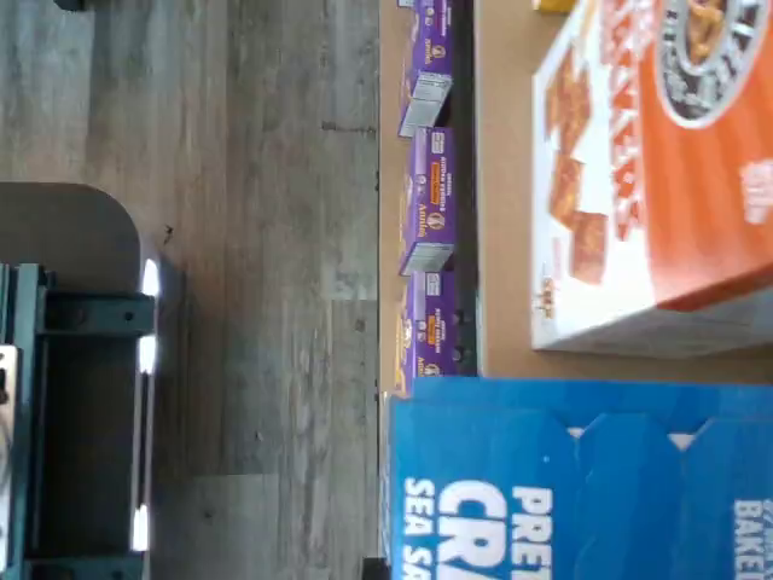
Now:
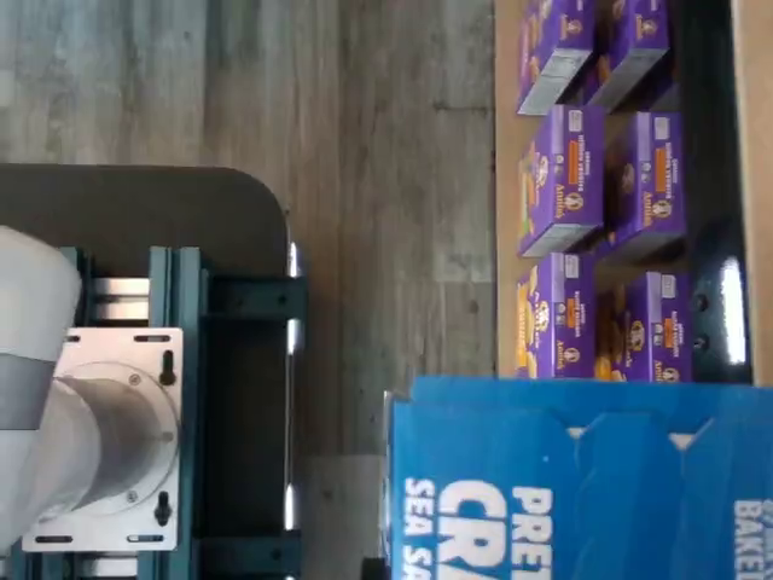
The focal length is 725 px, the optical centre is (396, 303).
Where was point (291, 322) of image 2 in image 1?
[144, 339]
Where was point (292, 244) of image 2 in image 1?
[149, 261]
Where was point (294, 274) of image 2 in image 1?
[149, 291]
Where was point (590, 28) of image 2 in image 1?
[451, 53]
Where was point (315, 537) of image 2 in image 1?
[194, 557]
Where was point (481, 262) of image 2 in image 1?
[368, 280]
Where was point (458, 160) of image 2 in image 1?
[346, 179]
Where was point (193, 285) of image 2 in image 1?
[30, 302]
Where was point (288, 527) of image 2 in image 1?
[136, 548]
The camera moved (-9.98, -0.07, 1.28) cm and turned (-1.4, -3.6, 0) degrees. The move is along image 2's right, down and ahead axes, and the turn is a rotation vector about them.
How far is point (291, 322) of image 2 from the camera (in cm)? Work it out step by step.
Same point in image 1: (144, 339)
Lens distortion: small
With the camera's turn undone = (144, 339) rotated by (1.4, 3.6, 0) degrees = (194, 321)
Shift in x = 194 - 291 = -97 px
Pixels from centre = 194 - 396 = -202 px
Depth = (focal length * move right - pixels from centre * move ahead) / shift = (725 * (-9.98) - (-202) * 1.28) / (-97) = (-7235.5 - (-258.56)) / (-97) = -6976.94 / (-97) = 71.9 cm
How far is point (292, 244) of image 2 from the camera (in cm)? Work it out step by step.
Same point in image 1: (149, 261)
Lens distortion: small
With the camera's turn undone = (149, 261) rotated by (1.4, 3.6, 0) degrees = (198, 244)
Shift in x = 198 - 292 = -94 px
Pixels from centre = 198 - 396 = -198 px
Depth = (focal length * move right - pixels from centre * move ahead) / shift = (725 * (-9.98) - (-198) * 1.28) / (-94) = (-7235.5 - (-253.44)) / (-94) = -6982.06 / (-94) = 74.3 cm
